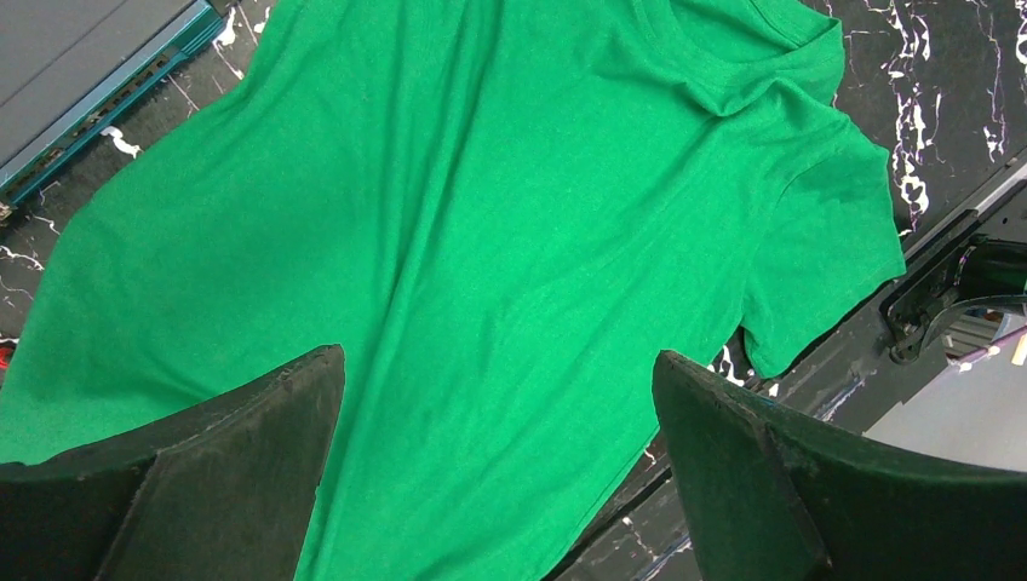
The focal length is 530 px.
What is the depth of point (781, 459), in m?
0.081
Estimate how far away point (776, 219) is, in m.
0.403
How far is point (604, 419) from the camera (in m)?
0.399
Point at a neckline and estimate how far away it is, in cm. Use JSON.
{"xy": [810, 30], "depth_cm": 36.9}
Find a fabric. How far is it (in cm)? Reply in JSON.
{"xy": [500, 193], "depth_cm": 33.0}
